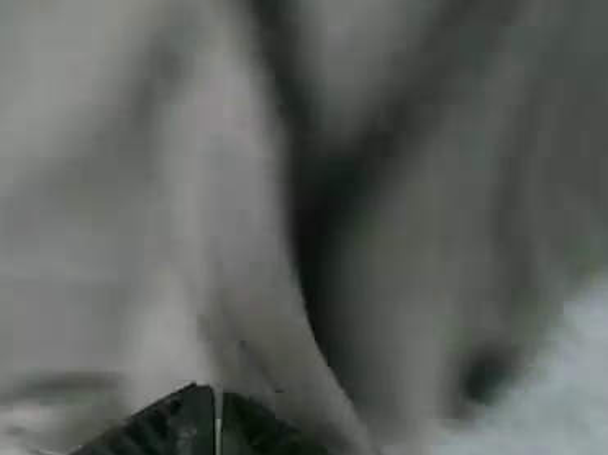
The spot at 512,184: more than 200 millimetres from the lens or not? Nope.
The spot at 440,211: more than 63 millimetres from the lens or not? Yep.
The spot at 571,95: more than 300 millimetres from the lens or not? Nope.
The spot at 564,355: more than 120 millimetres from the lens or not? Yep.
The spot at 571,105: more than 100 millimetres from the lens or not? Yep.
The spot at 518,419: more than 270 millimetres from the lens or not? Nope.
